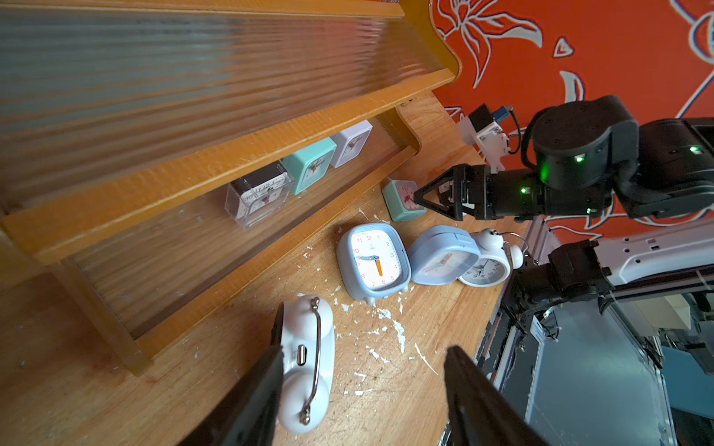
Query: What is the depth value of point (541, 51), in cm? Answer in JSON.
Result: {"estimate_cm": 61.6}
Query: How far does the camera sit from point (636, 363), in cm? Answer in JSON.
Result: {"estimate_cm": 65.3}
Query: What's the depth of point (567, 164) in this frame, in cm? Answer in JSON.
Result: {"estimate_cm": 23.6}
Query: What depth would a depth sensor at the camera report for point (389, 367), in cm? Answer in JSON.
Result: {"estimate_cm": 31.0}
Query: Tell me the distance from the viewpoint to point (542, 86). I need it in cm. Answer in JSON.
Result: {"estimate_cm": 63.9}
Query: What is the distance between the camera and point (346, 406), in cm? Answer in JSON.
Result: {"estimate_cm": 26.7}
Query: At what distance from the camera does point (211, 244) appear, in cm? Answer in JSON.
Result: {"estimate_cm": 26.4}
